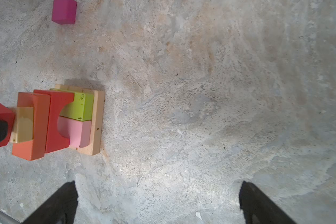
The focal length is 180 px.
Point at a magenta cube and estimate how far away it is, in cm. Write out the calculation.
Location: (63, 10)
Edge pixels: (52, 9), (76, 12)
Apparent size = sqrt((76 - 52)^2 + (12 - 9)^2) = 24 px
Physical size: about 3.3 cm
Depth = focal length * physical size / apparent size = 180 * 3.3 / 24 = 24.8 cm
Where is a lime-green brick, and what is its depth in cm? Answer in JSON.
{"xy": [83, 106], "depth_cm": 21.0}
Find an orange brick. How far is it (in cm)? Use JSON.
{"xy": [40, 128], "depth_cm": 17.9}
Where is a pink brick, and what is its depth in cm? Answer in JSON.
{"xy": [78, 135], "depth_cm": 21.0}
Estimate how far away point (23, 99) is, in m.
0.180
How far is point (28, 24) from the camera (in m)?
0.298
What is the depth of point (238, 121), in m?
0.176
